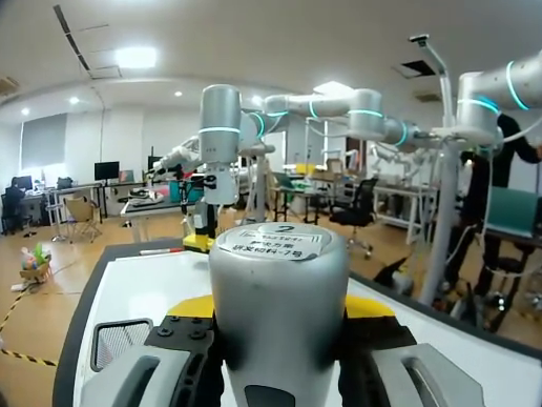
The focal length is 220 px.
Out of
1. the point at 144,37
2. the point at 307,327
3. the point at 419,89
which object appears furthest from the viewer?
the point at 419,89

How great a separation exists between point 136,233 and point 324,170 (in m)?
3.900

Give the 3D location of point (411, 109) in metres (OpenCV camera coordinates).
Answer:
(3.129, -2.122, 3.967)

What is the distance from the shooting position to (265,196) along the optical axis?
2536mm

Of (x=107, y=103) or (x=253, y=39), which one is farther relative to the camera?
(x=107, y=103)

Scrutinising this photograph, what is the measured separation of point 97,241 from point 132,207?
2156mm

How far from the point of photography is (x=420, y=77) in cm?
256.5

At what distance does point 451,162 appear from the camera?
0.735 metres

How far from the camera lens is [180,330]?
0.070 meters

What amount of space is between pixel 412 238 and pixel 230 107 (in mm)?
3099

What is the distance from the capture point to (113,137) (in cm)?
383.0

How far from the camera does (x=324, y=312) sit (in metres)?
0.066

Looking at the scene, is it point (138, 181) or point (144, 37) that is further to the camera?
point (138, 181)

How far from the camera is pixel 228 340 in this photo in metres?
0.072

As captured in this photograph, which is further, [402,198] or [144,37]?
[402,198]

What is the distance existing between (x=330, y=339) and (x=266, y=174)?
2.466 m

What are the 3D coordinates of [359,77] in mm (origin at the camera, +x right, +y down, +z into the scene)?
(1487, -2167, 3146)

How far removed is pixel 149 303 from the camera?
37.6 centimetres

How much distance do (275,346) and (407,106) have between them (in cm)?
554.2

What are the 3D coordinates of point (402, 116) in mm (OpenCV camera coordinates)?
(3031, -2037, 4223)

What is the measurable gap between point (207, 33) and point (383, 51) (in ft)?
7.453

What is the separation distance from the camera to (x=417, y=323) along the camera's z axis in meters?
0.296

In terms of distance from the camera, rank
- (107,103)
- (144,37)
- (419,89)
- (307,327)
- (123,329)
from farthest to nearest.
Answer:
(107,103), (419,89), (144,37), (123,329), (307,327)
